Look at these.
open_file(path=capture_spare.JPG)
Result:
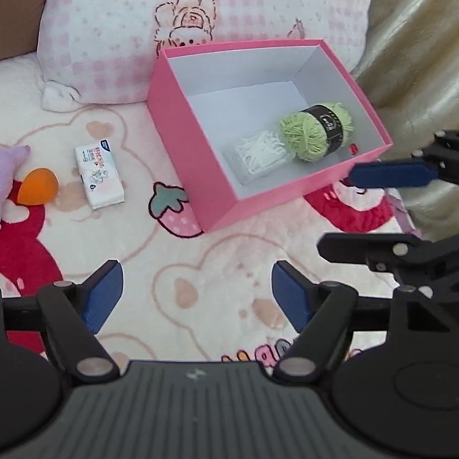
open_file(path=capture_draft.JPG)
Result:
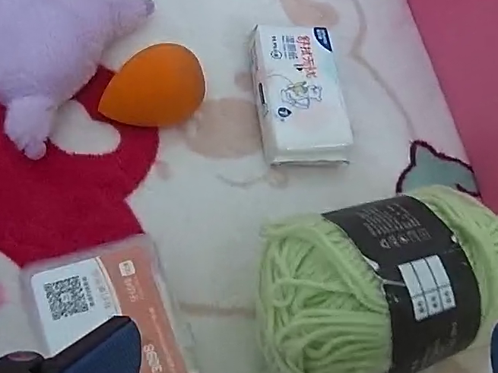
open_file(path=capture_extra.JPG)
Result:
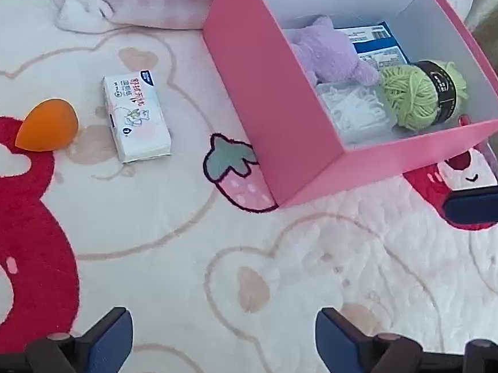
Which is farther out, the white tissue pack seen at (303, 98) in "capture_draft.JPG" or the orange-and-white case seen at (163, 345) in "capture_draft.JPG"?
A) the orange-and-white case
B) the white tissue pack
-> B)
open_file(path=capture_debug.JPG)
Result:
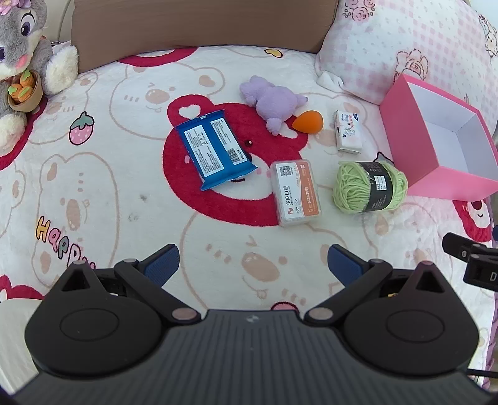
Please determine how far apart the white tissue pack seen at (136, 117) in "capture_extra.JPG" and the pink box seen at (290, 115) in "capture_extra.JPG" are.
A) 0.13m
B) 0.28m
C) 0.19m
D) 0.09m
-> A)
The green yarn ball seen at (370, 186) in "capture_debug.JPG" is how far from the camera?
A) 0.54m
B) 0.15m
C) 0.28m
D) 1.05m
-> C)
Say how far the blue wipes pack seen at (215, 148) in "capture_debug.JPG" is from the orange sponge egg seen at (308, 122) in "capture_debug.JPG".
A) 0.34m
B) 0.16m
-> B)
